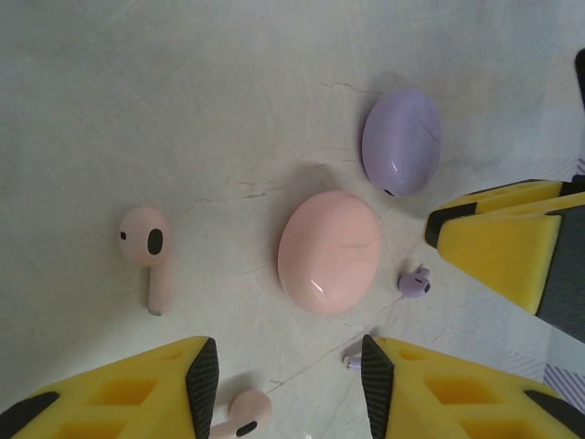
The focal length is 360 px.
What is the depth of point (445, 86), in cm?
21.5
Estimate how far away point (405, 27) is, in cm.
17.8
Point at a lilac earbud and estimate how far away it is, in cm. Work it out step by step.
Location: (413, 283)
Edge pixels: (414, 272), (414, 297)
Apparent span = 297 - 272 = 25 px
Actual span ~ 1.4 cm
Distance = focal length * actual span / apparent span = 360 * 1.4 / 25 = 20.2 cm
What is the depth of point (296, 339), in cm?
15.1
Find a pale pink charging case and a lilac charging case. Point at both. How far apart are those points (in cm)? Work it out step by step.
Pale pink charging case: pixel (330, 242), depth ~ 13.1 cm
Lilac charging case: pixel (400, 139), depth ~ 15.1 cm
Gap in the image plane ~ 5.3 cm
Depth gap = 15.1 - 13.1 = 2.0 cm
Straight-line distance = sqrt(gap in the image plane**2 + depth gap**2) = sqrt(5.3**2 + 2.0**2) = 5.7 cm
